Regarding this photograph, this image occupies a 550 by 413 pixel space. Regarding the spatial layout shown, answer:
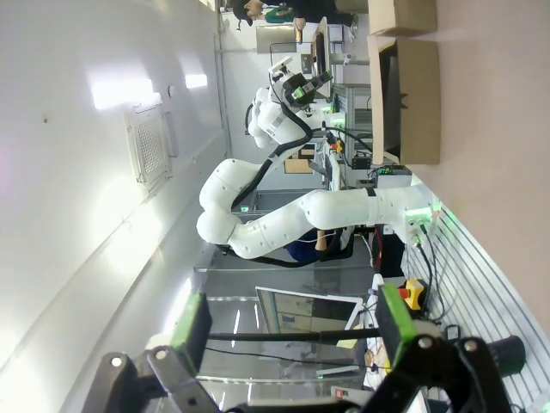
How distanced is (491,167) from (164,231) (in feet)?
10.39

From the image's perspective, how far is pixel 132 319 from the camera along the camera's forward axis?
2.42 metres

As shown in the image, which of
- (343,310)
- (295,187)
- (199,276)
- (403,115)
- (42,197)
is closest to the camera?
(403,115)

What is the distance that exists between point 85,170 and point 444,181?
85.63 inches

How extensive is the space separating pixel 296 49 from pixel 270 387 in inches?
212.39

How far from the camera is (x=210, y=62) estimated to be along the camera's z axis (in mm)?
4982

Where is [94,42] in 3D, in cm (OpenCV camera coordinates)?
(-139.5, -130.8, 183.6)

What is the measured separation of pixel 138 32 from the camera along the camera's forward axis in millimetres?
2494

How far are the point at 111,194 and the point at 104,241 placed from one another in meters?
0.38

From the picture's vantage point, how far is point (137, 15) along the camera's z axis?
7.914 ft

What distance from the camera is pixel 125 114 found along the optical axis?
7.841 feet

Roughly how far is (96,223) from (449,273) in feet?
7.25

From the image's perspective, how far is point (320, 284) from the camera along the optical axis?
4068 mm

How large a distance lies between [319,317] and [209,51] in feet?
16.66

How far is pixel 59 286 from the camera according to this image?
1.57 metres

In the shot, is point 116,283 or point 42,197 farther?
point 116,283

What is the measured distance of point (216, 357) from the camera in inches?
122.41

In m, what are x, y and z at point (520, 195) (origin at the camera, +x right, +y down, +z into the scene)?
(0.304, -0.021, 0.297)

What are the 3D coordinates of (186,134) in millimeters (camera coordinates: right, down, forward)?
(-1183, -1043, 3935)

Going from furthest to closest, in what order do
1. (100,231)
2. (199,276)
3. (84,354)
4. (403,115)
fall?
(199,276) → (100,231) → (84,354) → (403,115)

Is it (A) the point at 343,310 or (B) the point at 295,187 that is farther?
(B) the point at 295,187

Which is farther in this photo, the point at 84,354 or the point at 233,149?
the point at 233,149

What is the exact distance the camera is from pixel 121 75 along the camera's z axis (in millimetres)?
2280
